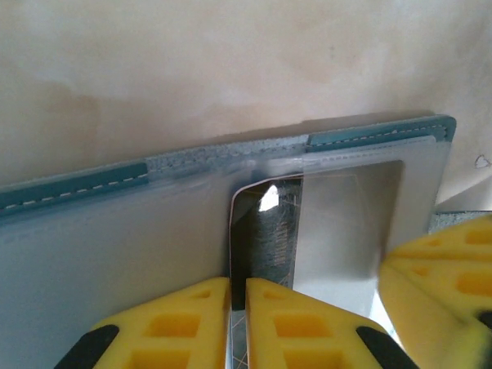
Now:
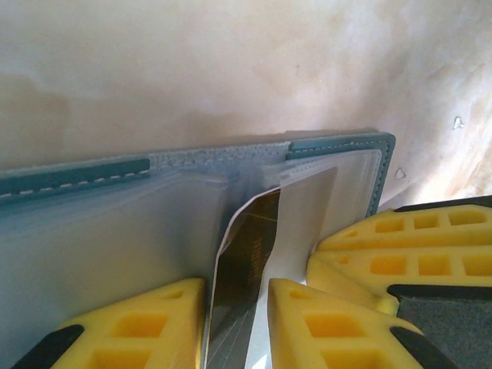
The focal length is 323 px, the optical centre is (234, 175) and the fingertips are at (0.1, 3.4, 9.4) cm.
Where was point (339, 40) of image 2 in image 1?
[384, 14]
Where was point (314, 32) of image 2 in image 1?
[350, 9]
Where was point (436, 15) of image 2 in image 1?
out of view
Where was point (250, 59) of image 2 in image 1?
[274, 46]
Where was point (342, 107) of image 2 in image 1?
[393, 88]
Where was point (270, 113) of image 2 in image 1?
[303, 100]
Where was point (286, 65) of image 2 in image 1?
[318, 49]
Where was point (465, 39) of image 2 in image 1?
out of view
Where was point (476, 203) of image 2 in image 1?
out of view
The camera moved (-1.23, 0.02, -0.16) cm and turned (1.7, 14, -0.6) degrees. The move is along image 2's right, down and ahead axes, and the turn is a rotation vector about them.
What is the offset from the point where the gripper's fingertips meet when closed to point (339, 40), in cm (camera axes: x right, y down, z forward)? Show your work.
Match in image 1: (384, 14)
Lens distortion: small
With the camera's turn undone = (384, 14) rotated by (-1.7, -14, 0.6) degrees = (296, 39)
Parallax in x = 296 − 339 = -43 px
Pixels from centre = 296 − 234 = 62 px
Depth = (focal length × move right − pixels from centre × move ahead) ÷ parallax = (323 × (-1.23) − 62 × (-0.16)) ÷ (-43) = (-397.29 − (-9.92)) ÷ (-43) = -387.37 ÷ (-43) = 9.0 cm
Right of the camera = (x − centre x) × depth ÷ focal length = (339 − 234) × 9.0 ÷ 323 = 2.9 cm
Down from the camera = (y − centre y) × depth ÷ focal length = (40 − 175) × 9.0 ÷ 323 = -3.8 cm
Offset = (right, down, depth) − fingertips = (2.9, -3.8, 9.0) − (0.1, 3.4, 9.4) = (2.8, -7.2, -0.4) cm
Between the fingers? no
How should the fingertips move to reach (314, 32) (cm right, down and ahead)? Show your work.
Match in image 1: (350, 9)
Lens distortion: small
With the camera's turn undone = (350, 9) rotated by (-1.7, -14, 0.6) degrees = (267, 30)
Parallax in x = 267 − 314 = -47 px
Pixels from centre = 267 − 234 = 33 px
Depth = (focal length × move right − pixels from centre × move ahead) ÷ parallax = (323 × (-1.23) − 33 × (-0.16)) ÷ (-47) = (-397.29 − (-5.28)) ÷ (-47) = -392.01 ÷ (-47) = 8.3 cm
Right of the camera = (x − centre x) × depth ÷ focal length = (314 − 234) × 8.3 ÷ 323 = 2.1 cm
Down from the camera = (y − centre y) × depth ÷ focal length = (32 − 175) × 8.3 ÷ 323 = -3.7 cm
Offset = (right, down, depth) − fingertips = (2.1, -3.7, 8.3) − (0.1, 3.4, 9.4) = (2.0, -7.1, -1.1) cm
Between the fingers? no
